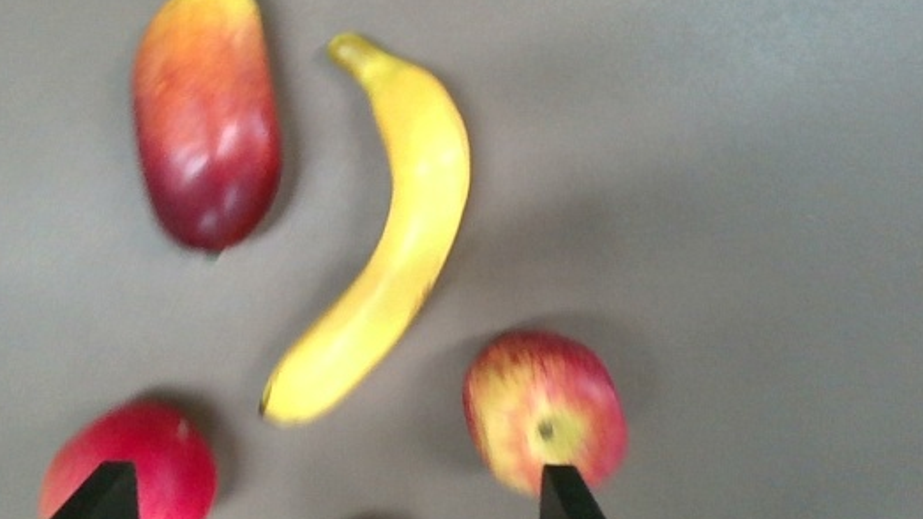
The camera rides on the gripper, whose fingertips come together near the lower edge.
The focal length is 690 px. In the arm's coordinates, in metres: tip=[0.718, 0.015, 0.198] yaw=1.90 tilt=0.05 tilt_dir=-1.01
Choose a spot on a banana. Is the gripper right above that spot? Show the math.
Banana: at (385, 253)
Where the gripper would land: (374, 342)
Error right in the image ≈ 0.007 m
Error up in the image ≈ 0.041 m
Image right, in the arm's axes = (cos(yaw), sin(yaw)) = (cos(1.90), sin(1.90)) = (-0.323, 0.946)
Image up, in the arm's axes = (-sin(yaw), cos(yaw)) = (-0.946, -0.323)
Move = error right × image right + error up × image up = 0.007 × (-0.323, 0.946) + 0.041 × (-0.946, -0.323) = (-0.041, -0.007) m
Target = tip + move = (0.718, 0.015) + (-0.041, -0.007) = (0.677, 0.008) m
Distance to move = √((-0.041)² + (-0.007)²) = 0.042 m
Lined up (within 0.02 m)? 0.042 ≥ 0.02, so no
